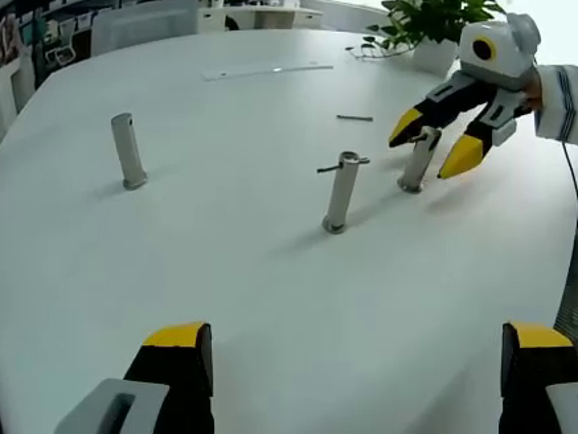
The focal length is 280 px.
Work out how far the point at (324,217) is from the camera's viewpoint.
The point at (324,217) sits about 0.213 metres away.

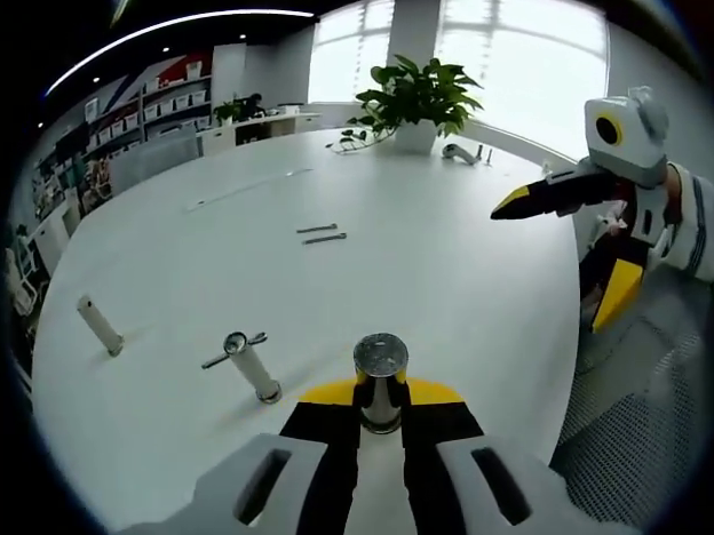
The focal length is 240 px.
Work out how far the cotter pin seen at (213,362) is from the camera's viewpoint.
The cotter pin seen at (213,362) sits about 0.099 metres away.

